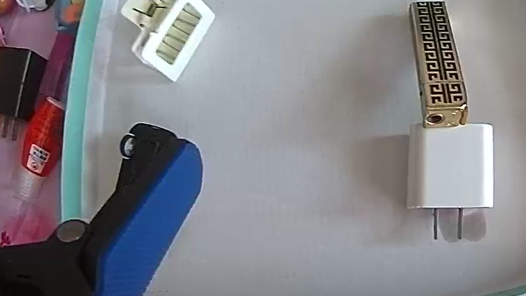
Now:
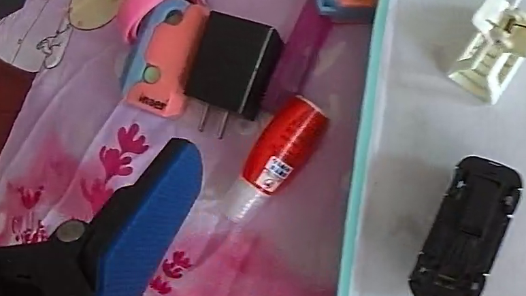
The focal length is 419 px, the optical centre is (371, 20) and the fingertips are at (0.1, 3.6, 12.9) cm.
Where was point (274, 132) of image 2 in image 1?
[33, 127]
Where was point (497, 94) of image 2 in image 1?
[174, 72]
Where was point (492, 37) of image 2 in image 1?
[139, 23]
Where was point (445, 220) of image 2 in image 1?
[123, 178]
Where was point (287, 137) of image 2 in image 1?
[39, 129]
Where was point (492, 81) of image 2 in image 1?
[154, 61]
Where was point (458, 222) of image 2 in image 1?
[127, 180]
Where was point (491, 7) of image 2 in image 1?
out of view
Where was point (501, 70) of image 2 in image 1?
[158, 50]
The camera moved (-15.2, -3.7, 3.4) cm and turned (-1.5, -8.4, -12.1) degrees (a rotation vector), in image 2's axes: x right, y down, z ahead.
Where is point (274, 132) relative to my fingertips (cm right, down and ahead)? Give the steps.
Match in image 1: (33, 127)
Lens distortion: too large to triangulate
Depth by eye ≈ 20.0 cm
Right of the camera ≈ -4.8 cm
Down from the camera ≈ 5.6 cm
From the fingertips = (right, down, depth) - fingertips = (-4.8, 5.6, 20.0) - (0.1, 3.6, 12.9) = (-4.9, 2.0, 7.1) cm
Between the fingers? no
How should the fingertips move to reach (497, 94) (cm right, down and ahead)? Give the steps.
Match in image 1: (174, 72)
Lens distortion: too large to triangulate
Depth by eye ≈ 20.7 cm
Right of the camera ≈ 6.5 cm
Down from the camera ≈ 3.9 cm
From the fingertips = (right, down, depth) - fingertips = (6.5, 3.9, 20.7) - (0.1, 3.6, 12.9) = (6.4, 0.3, 7.8) cm
Between the fingers? no
